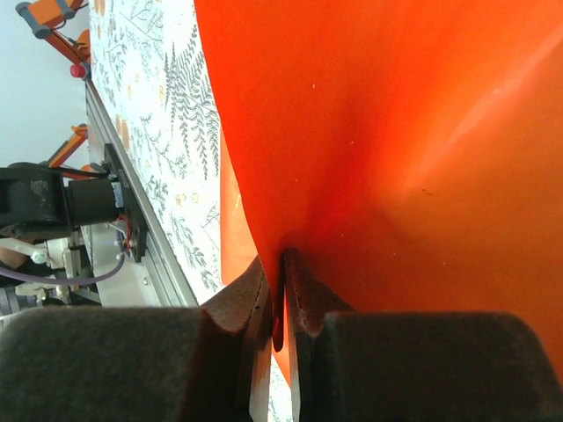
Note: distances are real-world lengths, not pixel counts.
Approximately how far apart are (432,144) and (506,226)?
3.4 centimetres

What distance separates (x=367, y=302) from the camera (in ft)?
0.483

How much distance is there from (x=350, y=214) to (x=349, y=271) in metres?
0.026

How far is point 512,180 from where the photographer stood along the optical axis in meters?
0.099

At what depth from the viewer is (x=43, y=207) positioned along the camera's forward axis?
397mm

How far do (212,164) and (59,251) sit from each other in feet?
4.239

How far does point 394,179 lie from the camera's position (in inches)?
5.01

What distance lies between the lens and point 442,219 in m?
0.117

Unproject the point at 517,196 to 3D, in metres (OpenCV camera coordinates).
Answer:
(0.067, -0.004, 0.099)

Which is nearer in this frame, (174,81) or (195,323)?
(195,323)

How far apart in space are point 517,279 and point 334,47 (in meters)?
0.095

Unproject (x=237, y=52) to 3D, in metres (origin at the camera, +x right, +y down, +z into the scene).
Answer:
(-0.015, -0.052, 0.115)

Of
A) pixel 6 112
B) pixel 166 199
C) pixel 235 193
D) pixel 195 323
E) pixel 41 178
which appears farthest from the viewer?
pixel 6 112

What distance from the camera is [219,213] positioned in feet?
0.794

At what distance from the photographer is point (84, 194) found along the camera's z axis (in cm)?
43.4

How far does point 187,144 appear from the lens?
0.271 m

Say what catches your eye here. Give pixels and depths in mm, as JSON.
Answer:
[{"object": "paper", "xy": [396, 132], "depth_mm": 123}]

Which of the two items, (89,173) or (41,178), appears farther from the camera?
(89,173)
